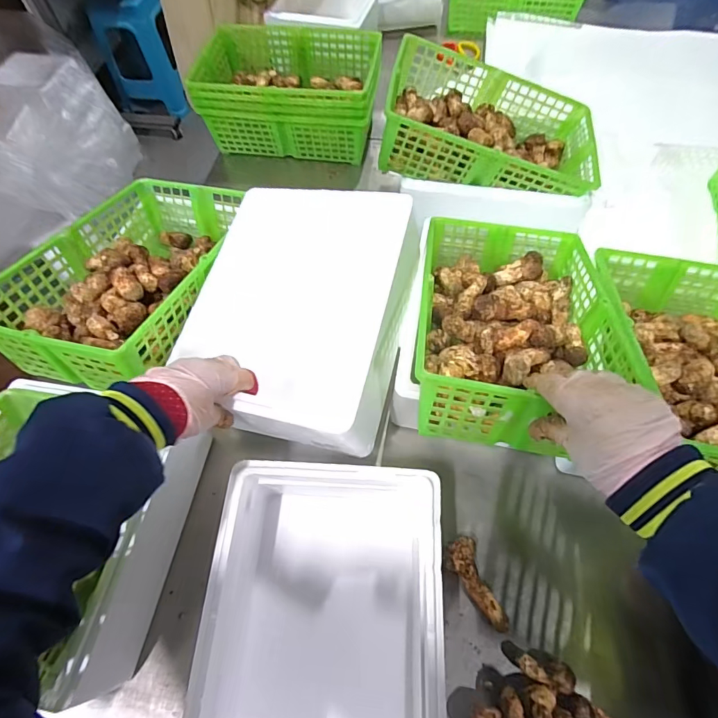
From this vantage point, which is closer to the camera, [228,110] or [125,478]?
[125,478]

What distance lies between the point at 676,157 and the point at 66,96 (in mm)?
2126

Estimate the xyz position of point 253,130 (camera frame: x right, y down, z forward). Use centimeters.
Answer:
(-21.2, -45.6, 83.9)

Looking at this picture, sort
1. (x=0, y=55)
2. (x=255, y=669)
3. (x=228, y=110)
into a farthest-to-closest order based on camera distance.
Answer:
(x=0, y=55), (x=228, y=110), (x=255, y=669)

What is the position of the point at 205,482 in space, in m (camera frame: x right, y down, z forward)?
(-0.212, 0.172, 0.582)

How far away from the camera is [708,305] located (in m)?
0.605

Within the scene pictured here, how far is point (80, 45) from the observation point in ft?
6.315

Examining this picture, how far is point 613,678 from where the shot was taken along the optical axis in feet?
1.688

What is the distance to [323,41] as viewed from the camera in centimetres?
85.0

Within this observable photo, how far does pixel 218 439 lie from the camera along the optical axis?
1.998 ft

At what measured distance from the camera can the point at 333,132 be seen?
0.809 metres

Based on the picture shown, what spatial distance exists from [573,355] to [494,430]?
152 millimetres

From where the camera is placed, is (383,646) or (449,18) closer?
(383,646)

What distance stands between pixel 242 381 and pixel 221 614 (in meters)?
0.224

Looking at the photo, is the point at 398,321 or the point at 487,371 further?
the point at 398,321

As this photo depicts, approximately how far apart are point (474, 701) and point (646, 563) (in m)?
0.304

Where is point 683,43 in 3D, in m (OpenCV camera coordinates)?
(0.738, -0.717, 0.954)

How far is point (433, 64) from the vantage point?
0.696 metres

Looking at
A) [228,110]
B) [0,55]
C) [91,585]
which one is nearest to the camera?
[91,585]

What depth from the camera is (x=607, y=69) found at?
0.896 meters

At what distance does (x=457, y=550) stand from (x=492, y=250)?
419 millimetres

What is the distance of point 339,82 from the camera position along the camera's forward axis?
0.889 m

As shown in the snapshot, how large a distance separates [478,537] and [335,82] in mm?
912
